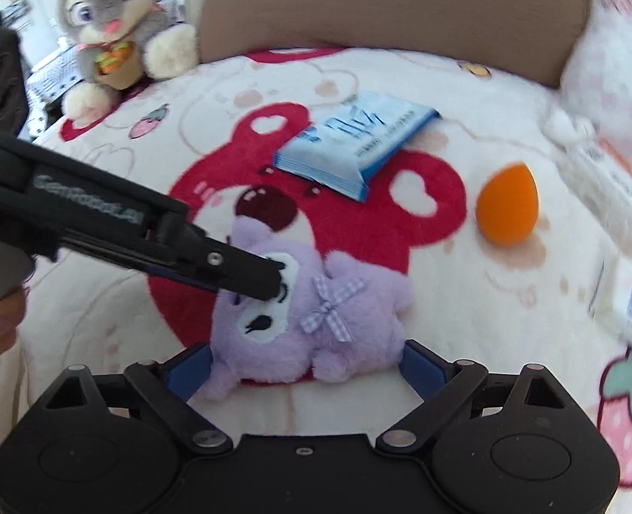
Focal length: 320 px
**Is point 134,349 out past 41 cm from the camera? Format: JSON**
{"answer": false}

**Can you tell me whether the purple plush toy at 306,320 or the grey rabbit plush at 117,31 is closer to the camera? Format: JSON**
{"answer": "purple plush toy"}

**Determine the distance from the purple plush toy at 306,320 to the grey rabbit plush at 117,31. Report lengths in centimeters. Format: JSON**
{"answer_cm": 57.6}

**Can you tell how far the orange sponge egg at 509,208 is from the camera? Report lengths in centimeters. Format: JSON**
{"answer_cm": 15.3}

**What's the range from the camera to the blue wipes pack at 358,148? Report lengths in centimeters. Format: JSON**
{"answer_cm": 21.0}

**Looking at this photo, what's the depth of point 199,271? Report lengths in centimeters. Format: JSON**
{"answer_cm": 11.8}

